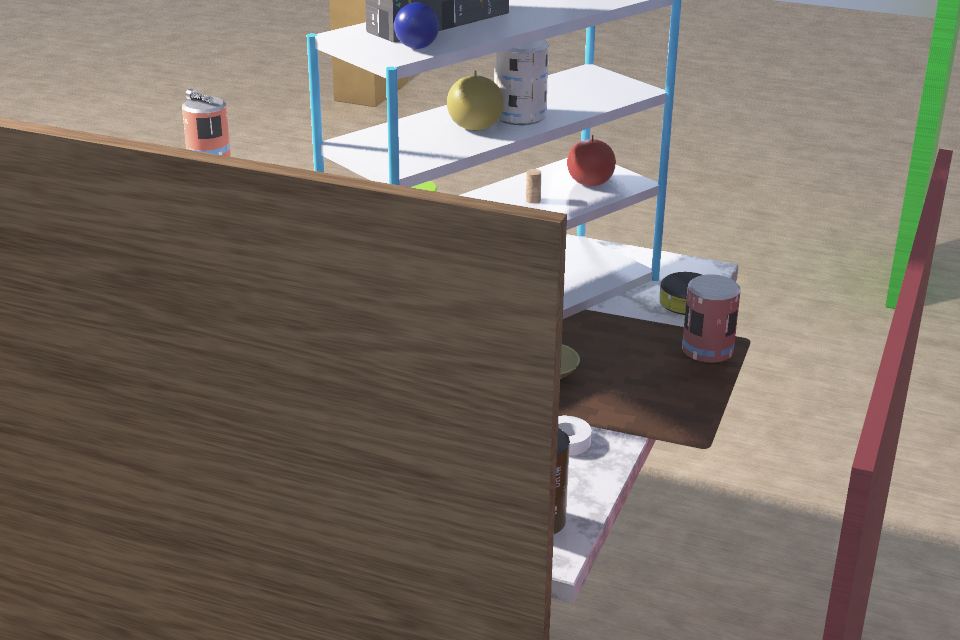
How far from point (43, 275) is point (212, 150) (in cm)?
68.6

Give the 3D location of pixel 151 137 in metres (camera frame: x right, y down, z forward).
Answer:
(-1.102, -0.612, 4.604)

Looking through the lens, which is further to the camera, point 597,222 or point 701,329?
point 597,222

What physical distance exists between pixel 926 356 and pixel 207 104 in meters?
2.04

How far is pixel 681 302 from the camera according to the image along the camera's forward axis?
2.08m

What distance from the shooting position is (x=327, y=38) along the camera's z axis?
176.8 centimetres

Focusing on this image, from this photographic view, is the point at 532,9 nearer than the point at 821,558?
Yes

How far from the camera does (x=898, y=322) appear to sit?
1.58 m

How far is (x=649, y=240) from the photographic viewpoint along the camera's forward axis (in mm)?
3942

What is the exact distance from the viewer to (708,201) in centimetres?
418.2

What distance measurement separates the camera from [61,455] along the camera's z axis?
1555 mm

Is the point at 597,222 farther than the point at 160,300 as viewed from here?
Yes

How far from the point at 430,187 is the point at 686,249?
1.88 metres

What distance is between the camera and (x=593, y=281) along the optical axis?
2148 millimetres

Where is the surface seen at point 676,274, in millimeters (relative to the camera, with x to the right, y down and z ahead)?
(305, -71, 2129)

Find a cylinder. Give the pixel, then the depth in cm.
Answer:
(533,186), 202.9 cm

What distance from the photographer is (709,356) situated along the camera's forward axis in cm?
195.2

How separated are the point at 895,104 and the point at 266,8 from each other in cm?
266.3
